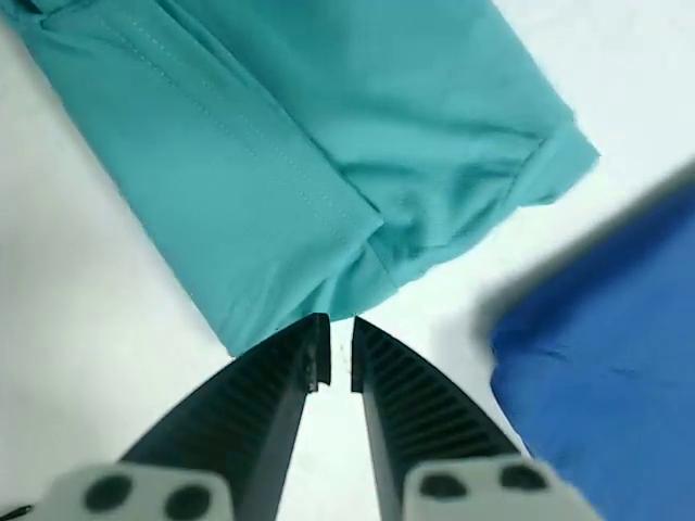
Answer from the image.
Estimate depth: the blue shirt near (608, 359). Use meters. Number only.
Answer:
0.202
The blue shirt near (608, 359) is how far from the surface at (489, 30)? Use meters. Number only.
Answer:
0.138
How far is the surface at (591, 484) to the surface at (38, 201)? Use meters. Number only.
Answer:
0.254
